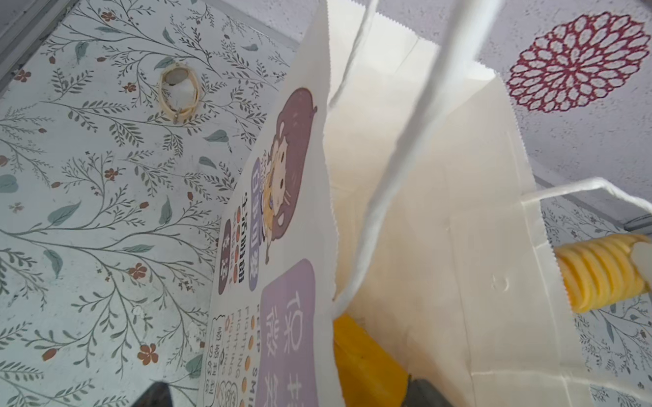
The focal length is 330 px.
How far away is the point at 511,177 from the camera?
18.4 cm

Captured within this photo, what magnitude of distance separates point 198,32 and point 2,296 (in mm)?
384

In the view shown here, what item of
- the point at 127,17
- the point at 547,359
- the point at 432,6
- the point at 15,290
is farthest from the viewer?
the point at 432,6

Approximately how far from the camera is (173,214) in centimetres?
35.5

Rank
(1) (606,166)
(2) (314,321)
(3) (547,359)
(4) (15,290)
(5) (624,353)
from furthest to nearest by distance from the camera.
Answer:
1. (1) (606,166)
2. (5) (624,353)
3. (4) (15,290)
4. (3) (547,359)
5. (2) (314,321)

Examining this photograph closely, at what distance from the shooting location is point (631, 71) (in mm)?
559

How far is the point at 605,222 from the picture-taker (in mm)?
775

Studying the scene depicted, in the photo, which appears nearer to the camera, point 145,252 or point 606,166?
point 145,252

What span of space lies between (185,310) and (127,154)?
0.177 metres

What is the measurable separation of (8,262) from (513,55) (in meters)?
0.705

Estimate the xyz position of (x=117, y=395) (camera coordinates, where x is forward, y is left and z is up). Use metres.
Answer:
(0.273, 0.186, -0.161)

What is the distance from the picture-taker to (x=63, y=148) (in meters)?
0.328

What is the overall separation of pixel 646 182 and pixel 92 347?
0.984 metres

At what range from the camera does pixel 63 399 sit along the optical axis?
0.838 ft

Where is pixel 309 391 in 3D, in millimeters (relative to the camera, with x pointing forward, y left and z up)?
(96, 6, -52)

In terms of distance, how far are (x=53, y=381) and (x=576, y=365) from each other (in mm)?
361

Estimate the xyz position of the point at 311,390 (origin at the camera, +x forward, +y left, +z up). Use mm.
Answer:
(95, 5, -51)

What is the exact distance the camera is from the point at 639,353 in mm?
645

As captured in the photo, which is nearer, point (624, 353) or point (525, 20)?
point (525, 20)

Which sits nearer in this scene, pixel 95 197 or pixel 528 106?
pixel 95 197

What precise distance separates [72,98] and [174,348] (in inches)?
11.21

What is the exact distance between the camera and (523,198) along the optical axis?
0.582 feet

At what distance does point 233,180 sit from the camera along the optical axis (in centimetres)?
40.4
